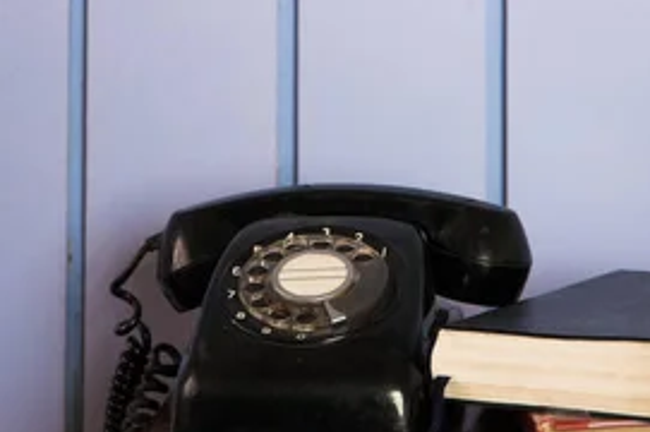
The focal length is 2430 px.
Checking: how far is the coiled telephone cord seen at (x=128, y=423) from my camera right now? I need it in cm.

Looks like 161.8cm.

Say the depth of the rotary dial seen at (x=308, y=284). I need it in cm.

Around 153.1cm.

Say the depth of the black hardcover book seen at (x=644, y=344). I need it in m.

Roughly 1.421m from the viewpoint.

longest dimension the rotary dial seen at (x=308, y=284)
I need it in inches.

Approximately 3.9in.

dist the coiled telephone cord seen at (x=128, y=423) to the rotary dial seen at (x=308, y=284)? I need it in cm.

It's about 18.6cm.

